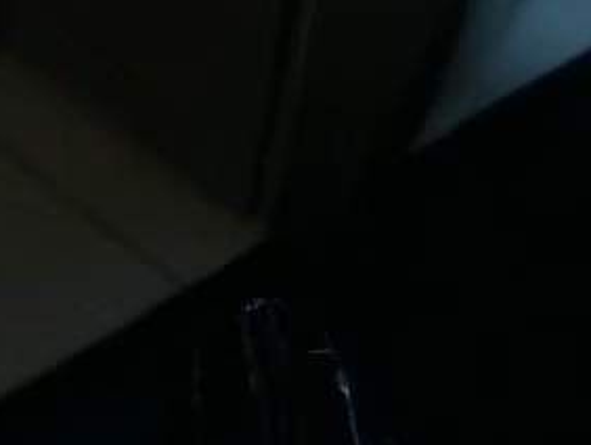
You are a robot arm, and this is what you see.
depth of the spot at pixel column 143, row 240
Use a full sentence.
Looking through the camera, the spot at pixel column 143, row 240 is about 69.4 cm away.
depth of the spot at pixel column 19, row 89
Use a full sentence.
Looking through the camera, the spot at pixel column 19, row 89 is about 73.4 cm away.
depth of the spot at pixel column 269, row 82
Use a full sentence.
Looking through the camera, the spot at pixel column 269, row 82 is about 41.4 cm away.
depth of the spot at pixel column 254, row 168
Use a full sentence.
Looking through the camera, the spot at pixel column 254, row 168 is about 56.3 cm away.
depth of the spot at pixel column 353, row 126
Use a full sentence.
Looking through the camera, the spot at pixel column 353, row 126 is about 41.0 cm away.
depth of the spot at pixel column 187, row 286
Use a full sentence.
Looking through the camera, the spot at pixel column 187, row 286 is about 68.5 cm away.
